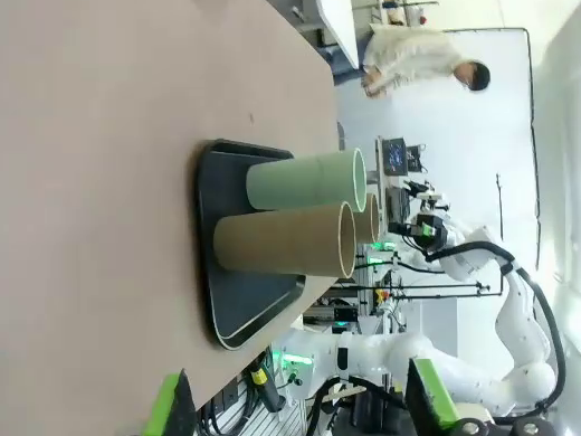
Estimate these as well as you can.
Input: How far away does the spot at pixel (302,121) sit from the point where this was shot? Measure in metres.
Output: 0.821 m
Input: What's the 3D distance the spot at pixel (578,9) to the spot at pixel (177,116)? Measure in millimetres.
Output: 3866 mm
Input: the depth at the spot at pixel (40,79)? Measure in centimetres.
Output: 25.3 cm
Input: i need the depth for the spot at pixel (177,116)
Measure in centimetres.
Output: 42.3 cm
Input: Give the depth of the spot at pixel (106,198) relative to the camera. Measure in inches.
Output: 12.7 in
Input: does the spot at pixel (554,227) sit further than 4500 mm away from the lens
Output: No
